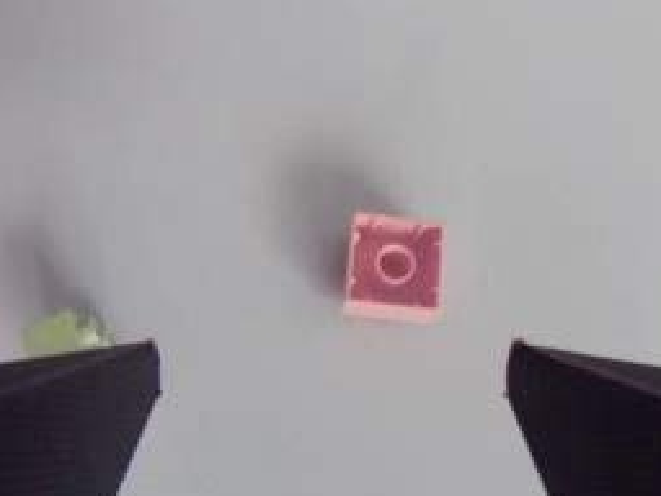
Query: Tell me how wide the pink brick at <396, 251> is. In centimetres, please.
Result: 3.1
